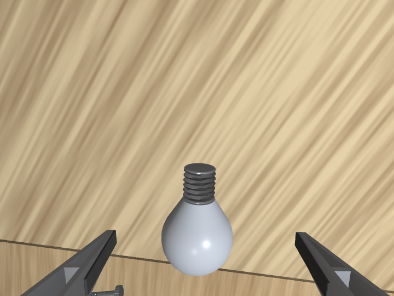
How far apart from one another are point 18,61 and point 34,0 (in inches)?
1.30

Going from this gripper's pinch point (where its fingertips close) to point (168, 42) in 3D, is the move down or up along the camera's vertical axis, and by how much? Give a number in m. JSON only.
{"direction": "up", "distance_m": 0.095}

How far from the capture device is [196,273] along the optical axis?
0.430 ft

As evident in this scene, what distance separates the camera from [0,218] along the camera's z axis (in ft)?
0.548

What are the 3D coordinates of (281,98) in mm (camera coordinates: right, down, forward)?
(47, -27, 146)

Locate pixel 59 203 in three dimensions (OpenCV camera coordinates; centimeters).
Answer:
(-8.5, 3.4, 16.4)

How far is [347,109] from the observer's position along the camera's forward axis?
0.146 meters

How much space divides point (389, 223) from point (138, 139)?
0.524ft

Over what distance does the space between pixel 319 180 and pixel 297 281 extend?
0.221 ft

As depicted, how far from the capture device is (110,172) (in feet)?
0.519

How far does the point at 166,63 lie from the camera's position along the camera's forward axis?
143 millimetres

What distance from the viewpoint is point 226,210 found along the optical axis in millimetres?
162

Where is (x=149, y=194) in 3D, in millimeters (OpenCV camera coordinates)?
(-29, 28, 161)

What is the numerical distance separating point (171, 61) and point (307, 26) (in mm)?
73

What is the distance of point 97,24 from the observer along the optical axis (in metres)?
0.140

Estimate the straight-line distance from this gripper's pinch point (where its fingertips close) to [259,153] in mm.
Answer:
62

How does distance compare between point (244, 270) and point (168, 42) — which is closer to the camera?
point (168, 42)

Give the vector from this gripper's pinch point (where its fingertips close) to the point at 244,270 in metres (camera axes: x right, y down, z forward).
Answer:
(0.027, 0.040, 0.056)

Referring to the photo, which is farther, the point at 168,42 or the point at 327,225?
the point at 327,225

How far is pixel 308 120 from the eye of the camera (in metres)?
0.148

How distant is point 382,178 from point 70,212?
189 mm

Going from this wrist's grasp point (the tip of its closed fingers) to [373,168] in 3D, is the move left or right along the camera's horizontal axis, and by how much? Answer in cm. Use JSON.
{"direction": "right", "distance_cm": 9.9}

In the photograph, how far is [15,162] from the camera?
15.9cm
